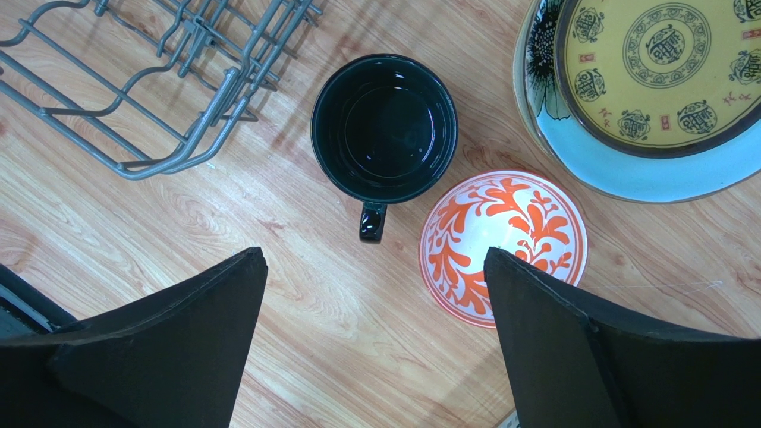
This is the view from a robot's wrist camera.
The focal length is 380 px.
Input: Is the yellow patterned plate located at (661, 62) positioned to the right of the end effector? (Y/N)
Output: Y
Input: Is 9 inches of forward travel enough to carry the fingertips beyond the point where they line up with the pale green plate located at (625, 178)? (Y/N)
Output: Y
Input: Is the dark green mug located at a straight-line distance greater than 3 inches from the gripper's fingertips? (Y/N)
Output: Y
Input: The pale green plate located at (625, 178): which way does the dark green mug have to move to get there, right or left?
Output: right
